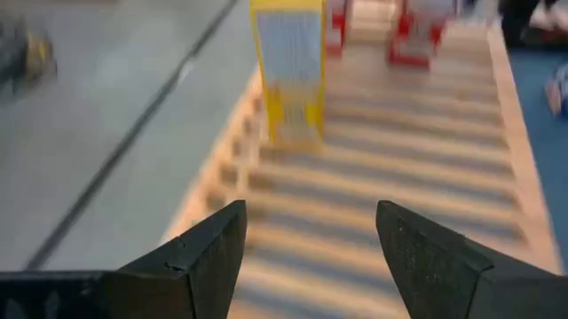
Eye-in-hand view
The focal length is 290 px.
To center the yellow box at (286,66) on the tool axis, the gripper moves 1.1 cm to the left and 5.1 cm up.
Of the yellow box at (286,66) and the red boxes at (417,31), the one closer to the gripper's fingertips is the yellow box.
